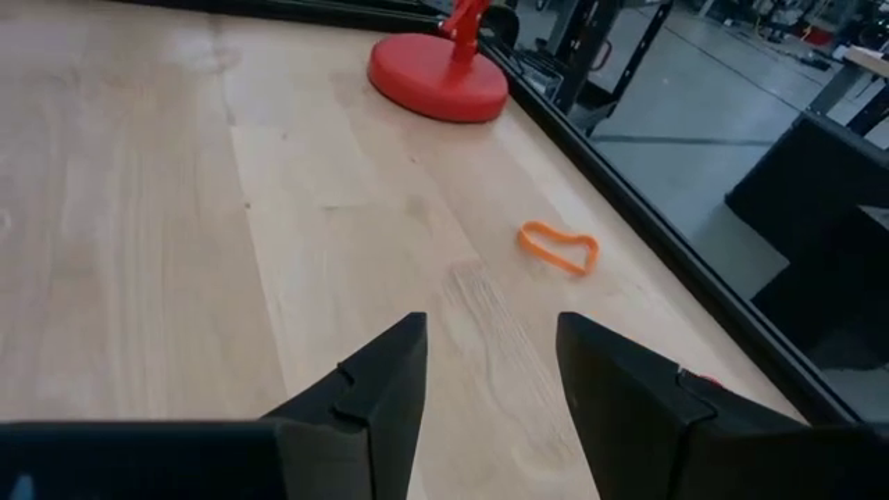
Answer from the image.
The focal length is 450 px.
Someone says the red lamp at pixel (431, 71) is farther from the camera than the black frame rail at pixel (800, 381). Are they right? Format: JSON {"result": "yes"}
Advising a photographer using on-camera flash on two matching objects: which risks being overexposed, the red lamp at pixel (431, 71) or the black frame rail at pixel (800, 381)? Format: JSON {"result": "the black frame rail"}
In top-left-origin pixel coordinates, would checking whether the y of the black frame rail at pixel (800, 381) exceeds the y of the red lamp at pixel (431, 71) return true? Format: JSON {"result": "yes"}
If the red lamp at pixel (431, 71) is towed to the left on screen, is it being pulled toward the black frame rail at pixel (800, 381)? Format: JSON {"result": "no"}
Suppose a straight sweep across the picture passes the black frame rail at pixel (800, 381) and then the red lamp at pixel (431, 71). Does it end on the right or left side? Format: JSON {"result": "left"}
